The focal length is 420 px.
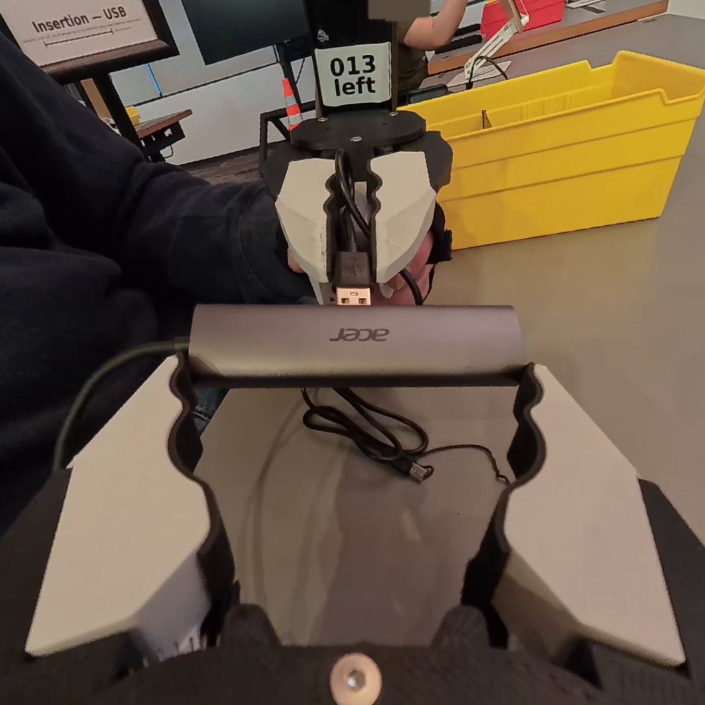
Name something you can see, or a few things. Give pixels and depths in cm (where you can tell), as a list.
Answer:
- yellow bin (558, 164): 36.4 cm
- grey table (693, 380): 23.1 cm
- plug (352, 269): 16.0 cm
- loose black cable (373, 435)
- grey USB hub (354, 335): 13.9 cm

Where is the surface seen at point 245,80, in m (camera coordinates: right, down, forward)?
(-1.076, -2.688, 4.554)

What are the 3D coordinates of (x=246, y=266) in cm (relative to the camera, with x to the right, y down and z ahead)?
(-8.3, -6.5, 34.2)

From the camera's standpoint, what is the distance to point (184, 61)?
14.909 ft

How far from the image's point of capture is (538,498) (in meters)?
0.076

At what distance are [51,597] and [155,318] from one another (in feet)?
1.174

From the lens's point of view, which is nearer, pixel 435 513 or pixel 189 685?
pixel 189 685

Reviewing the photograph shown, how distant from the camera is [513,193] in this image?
1.263 feet

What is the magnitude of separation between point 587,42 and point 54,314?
1.675 m

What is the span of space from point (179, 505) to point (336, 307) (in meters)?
0.087

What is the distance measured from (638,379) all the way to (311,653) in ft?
0.846

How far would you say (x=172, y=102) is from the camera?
476.4 cm

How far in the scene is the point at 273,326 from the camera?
13.9cm

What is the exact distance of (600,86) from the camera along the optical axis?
1.619 feet

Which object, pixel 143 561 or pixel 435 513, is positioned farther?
pixel 435 513

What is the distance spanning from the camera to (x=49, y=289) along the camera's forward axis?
0.934ft

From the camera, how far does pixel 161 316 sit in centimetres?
40.6
